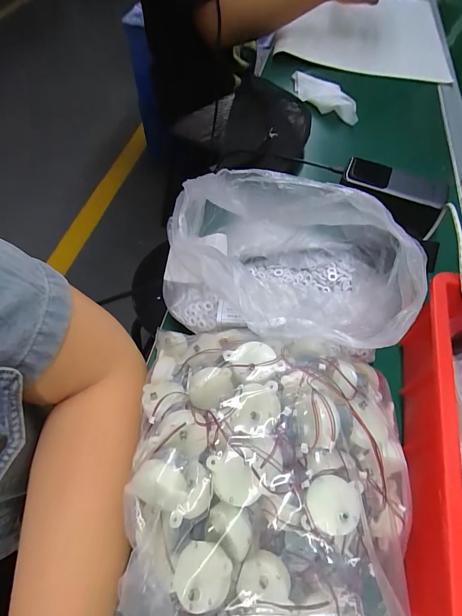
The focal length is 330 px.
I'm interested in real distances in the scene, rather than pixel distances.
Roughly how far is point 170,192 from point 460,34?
185.6 cm

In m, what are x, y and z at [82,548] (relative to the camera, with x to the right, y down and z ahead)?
(-0.102, 0.164, 0.225)

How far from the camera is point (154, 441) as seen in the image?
8.47 inches

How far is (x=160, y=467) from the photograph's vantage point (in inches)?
7.72

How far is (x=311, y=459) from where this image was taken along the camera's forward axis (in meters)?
0.21

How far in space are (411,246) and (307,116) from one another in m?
0.45

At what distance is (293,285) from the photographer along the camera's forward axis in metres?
0.33

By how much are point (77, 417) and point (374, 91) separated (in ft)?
2.13

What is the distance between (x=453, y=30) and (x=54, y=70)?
1.97 meters

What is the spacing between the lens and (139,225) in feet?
4.57

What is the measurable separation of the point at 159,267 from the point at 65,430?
47.8cm

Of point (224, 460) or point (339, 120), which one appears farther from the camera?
point (339, 120)

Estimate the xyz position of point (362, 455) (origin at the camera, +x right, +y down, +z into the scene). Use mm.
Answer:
(89, 99, 221)

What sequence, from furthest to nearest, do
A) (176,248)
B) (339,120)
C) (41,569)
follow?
(339,120) > (176,248) > (41,569)

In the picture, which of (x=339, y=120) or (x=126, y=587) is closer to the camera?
(x=126, y=587)

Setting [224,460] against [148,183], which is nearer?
[224,460]

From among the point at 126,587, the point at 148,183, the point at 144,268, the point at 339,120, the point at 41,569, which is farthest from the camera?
the point at 148,183

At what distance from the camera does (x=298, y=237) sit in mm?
336

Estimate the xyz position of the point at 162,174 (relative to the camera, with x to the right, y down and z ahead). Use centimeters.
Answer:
(-27.5, -53.4, 131.5)

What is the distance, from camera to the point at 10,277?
20.5 cm

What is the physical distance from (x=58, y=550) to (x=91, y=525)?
0.91 inches

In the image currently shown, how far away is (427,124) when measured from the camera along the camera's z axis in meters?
0.66

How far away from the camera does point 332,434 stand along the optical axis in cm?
19.4
